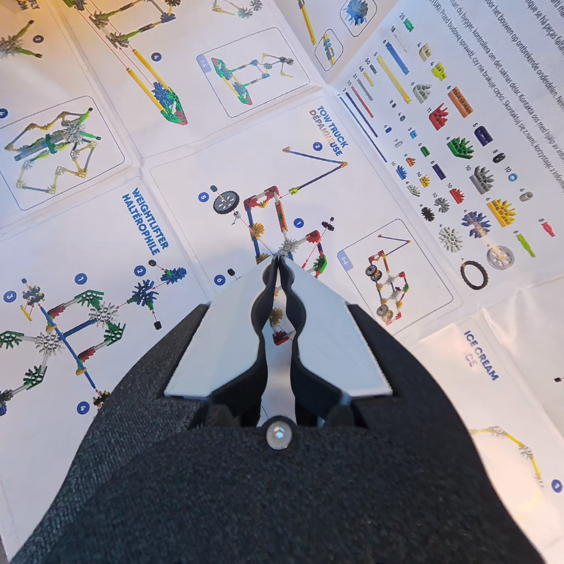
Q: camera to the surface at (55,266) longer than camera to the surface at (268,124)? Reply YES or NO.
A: NO
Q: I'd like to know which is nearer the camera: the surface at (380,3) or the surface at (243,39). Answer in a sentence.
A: Weighing the surface at (380,3) against the surface at (243,39) for camera distance, the nearer is the surface at (380,3).
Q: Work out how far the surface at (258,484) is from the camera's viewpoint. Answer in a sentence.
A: The image puts the surface at (258,484) at a depth of 0.045 m.
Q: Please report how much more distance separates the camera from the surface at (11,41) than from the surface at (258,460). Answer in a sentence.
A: In this image, the surface at (11,41) is behind the surface at (258,460) by roughly 0.112 m.
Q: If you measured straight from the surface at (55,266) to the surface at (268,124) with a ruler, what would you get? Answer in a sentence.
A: The surface at (55,266) and the surface at (268,124) are 0.165 m apart.
